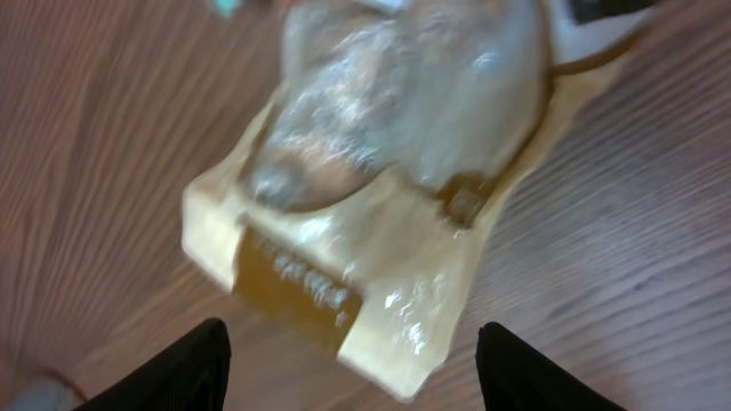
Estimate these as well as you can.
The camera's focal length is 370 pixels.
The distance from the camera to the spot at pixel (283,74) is 0.192 m.
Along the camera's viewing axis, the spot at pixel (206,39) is 0.197 m out.
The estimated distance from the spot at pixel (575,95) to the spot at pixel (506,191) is 0.053 m.
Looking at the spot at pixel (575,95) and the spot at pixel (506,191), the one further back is the spot at pixel (506,191).
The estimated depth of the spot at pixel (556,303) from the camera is 0.211 m.
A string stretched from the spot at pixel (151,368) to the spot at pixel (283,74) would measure 0.159 m.
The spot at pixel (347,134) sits 0.177 m from the camera.
